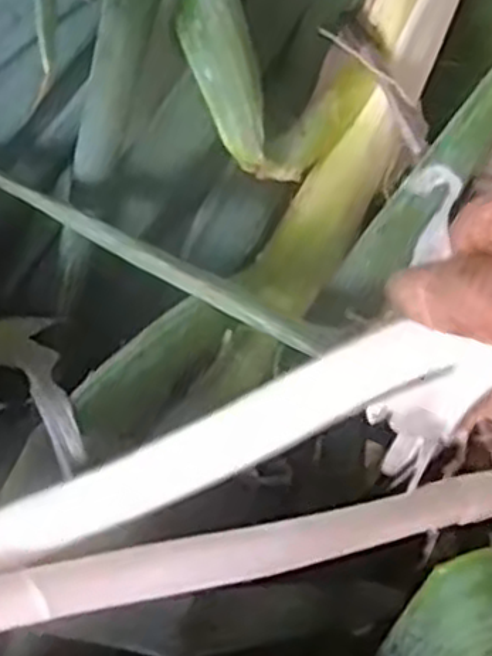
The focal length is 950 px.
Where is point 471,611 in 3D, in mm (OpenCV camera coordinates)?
(79, 100, 342)

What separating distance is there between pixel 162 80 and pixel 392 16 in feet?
0.395

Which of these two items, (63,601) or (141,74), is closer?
(63,601)

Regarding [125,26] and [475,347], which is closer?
[475,347]

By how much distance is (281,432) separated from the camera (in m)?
0.321

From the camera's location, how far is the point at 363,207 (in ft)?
1.466

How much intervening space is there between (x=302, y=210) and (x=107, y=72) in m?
0.113

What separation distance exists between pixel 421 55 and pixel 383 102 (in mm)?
38

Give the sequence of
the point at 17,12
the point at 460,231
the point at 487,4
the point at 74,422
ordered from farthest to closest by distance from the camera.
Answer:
1. the point at 487,4
2. the point at 17,12
3. the point at 74,422
4. the point at 460,231

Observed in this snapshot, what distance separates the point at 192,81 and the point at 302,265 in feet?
0.357

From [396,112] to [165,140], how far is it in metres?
0.112

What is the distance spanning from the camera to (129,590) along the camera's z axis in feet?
1.026

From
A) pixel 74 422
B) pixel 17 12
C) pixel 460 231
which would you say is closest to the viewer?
pixel 460 231

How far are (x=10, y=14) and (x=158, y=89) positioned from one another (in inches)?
3.05

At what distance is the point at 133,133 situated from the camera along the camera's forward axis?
454 mm

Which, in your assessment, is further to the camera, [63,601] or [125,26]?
[125,26]

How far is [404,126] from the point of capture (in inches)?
17.93

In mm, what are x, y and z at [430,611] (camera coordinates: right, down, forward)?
(68, 105, 357)

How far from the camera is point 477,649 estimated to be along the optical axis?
1.104ft

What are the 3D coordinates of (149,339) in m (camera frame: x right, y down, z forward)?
(-0.041, 0.005, 0.397)

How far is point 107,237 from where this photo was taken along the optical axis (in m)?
0.414

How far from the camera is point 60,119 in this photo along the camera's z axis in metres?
0.470

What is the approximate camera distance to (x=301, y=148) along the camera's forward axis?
0.458 meters
